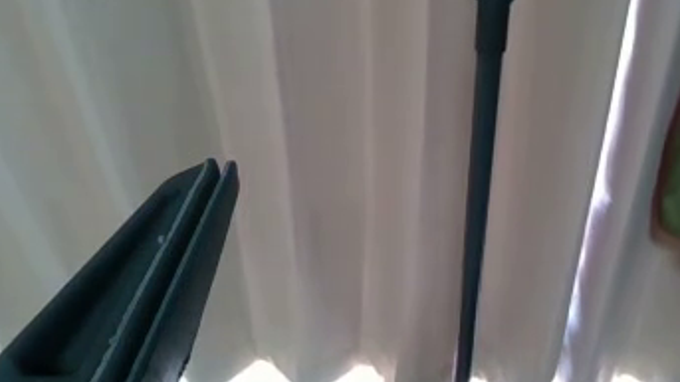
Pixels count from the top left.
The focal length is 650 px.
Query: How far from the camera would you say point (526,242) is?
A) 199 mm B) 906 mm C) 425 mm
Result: B
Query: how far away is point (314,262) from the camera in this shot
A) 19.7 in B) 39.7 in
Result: B
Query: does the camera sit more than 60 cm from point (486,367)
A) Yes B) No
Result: A
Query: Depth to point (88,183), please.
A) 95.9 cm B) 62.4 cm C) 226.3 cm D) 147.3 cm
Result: A
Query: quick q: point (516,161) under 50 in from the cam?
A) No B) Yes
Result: B
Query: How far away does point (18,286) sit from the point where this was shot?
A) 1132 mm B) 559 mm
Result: A
